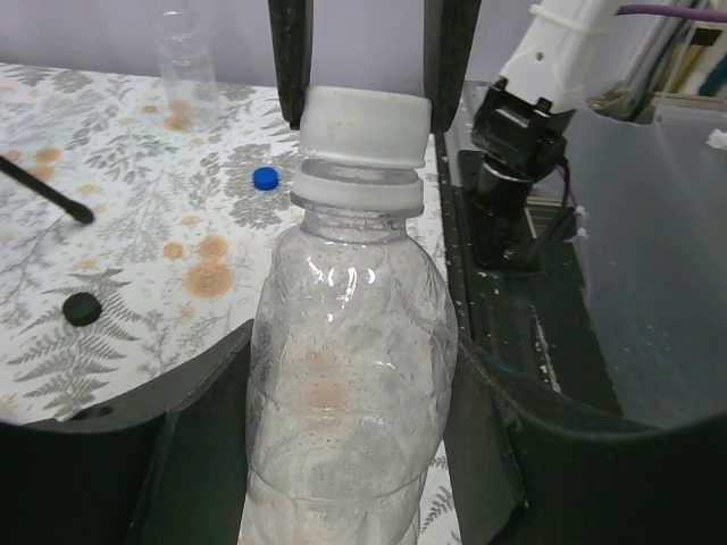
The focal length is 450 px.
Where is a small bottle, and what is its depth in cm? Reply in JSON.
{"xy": [354, 334], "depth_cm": 9.9}
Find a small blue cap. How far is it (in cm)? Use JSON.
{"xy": [266, 178], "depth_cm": 51.4}
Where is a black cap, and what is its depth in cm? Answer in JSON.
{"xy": [82, 307], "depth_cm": 38.9}
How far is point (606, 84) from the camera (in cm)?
69.0
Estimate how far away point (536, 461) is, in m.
0.064
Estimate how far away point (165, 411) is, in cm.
7.4
